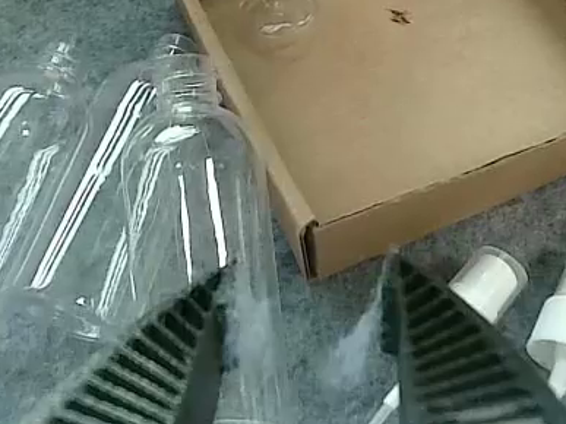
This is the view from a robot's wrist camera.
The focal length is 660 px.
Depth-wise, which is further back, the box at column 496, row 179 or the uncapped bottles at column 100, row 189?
My answer is the uncapped bottles.
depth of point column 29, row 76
About 10.8 inches.
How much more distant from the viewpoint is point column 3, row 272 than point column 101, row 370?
5.2 inches more distance.
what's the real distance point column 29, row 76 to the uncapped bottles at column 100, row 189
2.6 inches or so.
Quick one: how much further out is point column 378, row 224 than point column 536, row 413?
Around 4.2 inches deeper.
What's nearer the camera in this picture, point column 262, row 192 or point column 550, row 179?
Pretty sure it's point column 262, row 192.
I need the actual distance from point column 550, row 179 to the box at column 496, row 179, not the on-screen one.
Looks like 1.4 inches.
